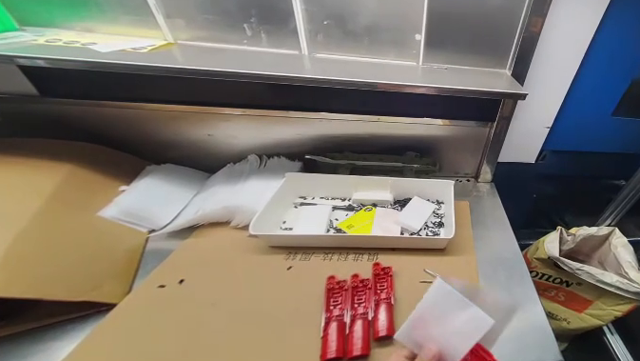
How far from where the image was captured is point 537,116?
61.9 centimetres

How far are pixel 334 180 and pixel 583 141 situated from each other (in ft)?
2.332

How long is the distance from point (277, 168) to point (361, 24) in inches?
18.28

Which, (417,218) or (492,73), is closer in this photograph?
(492,73)

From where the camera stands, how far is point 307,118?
0.868 m

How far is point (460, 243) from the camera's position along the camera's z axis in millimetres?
643

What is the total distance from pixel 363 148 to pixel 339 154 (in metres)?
0.069

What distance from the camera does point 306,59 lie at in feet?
2.129

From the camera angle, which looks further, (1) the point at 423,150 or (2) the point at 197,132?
(2) the point at 197,132

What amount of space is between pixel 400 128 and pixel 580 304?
960mm

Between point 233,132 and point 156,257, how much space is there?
0.364 metres

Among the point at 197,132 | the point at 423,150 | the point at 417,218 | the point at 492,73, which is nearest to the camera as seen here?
the point at 492,73

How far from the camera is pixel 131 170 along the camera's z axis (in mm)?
952

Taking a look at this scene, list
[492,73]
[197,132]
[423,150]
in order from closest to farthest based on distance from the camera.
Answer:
[492,73], [423,150], [197,132]

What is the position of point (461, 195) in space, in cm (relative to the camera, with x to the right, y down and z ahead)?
(35.4, 6.3, 79.3)

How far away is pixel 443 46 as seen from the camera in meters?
0.543

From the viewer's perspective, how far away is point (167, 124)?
912 mm

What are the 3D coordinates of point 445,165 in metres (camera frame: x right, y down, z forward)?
(0.333, -0.047, 0.850)

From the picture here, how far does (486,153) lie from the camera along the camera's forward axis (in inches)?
29.38

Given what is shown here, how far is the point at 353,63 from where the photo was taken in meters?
0.617

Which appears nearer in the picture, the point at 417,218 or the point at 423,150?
the point at 417,218

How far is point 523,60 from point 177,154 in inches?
33.52

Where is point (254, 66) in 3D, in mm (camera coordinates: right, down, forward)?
(-120, -291, 693)
